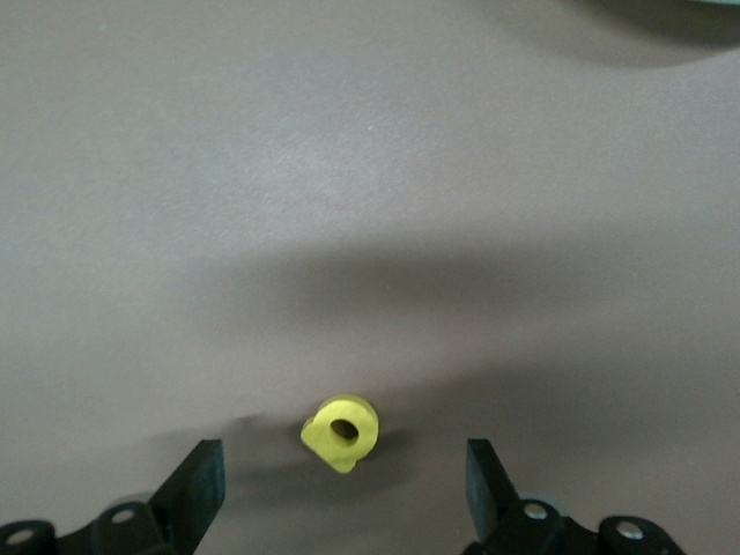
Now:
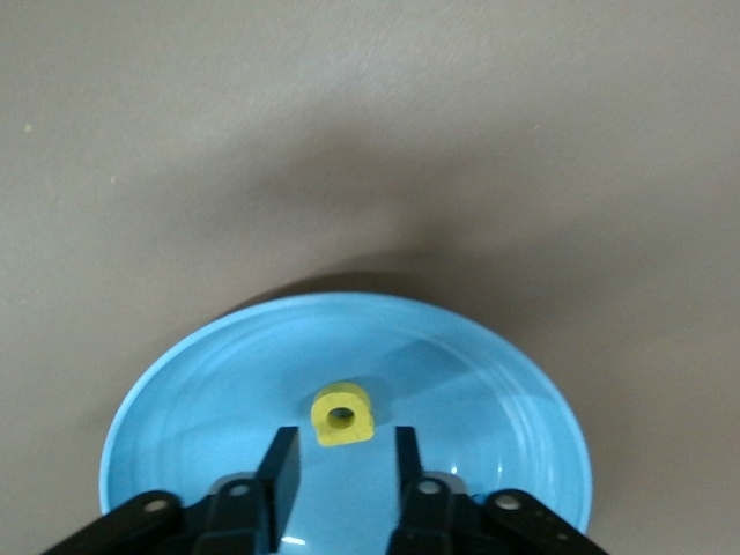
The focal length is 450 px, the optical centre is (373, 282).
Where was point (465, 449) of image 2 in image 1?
out of view
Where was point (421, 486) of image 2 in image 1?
on the gripper
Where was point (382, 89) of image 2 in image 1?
out of view
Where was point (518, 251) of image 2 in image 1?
out of view
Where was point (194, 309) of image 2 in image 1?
out of view
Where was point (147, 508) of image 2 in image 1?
on the gripper
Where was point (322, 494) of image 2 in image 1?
out of view
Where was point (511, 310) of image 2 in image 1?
out of view
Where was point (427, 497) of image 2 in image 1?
on the gripper
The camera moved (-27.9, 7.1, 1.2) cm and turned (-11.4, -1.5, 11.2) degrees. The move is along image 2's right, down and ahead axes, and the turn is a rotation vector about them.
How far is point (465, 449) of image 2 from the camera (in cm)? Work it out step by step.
In image 1: out of view, so can't triangulate
Estimated depth ≈ 19.4 cm
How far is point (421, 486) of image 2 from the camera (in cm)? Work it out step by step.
In image 1: it moves with the camera, so can't triangulate
Estimated depth ≈ 11.7 cm
